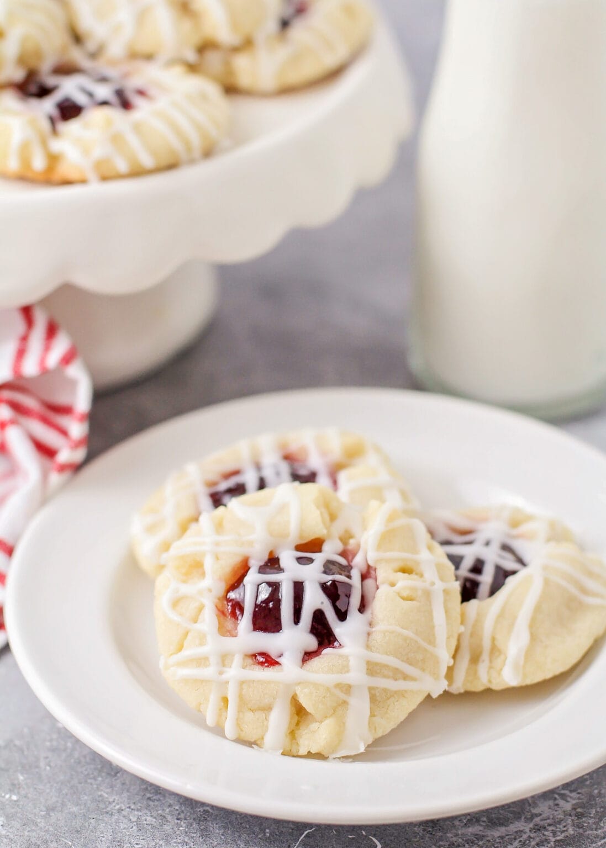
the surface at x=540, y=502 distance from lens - 37 cm
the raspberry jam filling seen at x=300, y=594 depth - 30 cm
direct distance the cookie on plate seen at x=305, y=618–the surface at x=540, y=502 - 9 cm
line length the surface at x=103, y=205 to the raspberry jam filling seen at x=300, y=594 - 11 cm
